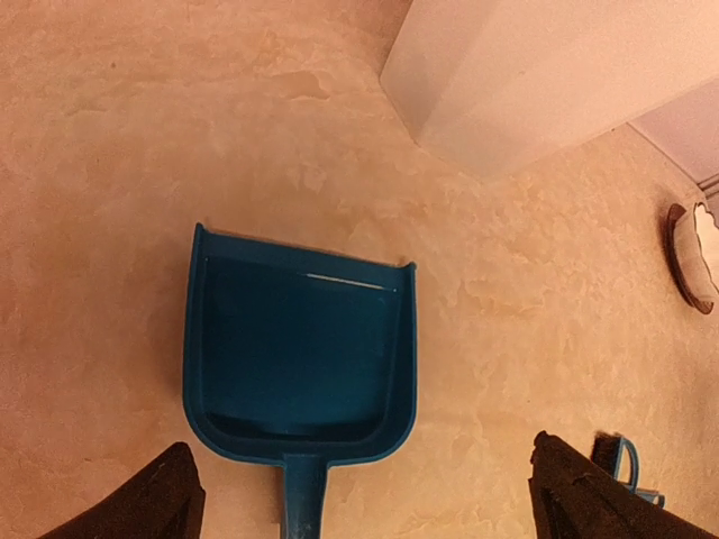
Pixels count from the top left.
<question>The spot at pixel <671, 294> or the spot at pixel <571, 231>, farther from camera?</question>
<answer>The spot at pixel <671, 294>.</answer>
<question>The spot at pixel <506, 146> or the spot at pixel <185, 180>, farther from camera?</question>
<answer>The spot at pixel <506, 146>.</answer>
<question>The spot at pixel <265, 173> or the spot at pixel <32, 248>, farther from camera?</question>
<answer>The spot at pixel <265, 173>.</answer>
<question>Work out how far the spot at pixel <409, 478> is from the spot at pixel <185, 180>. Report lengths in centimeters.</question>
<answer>21.3 cm.</answer>
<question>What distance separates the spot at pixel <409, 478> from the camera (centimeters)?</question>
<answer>20.5 cm.</answer>
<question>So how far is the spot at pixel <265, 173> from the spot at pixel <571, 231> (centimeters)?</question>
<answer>26.7 cm.</answer>
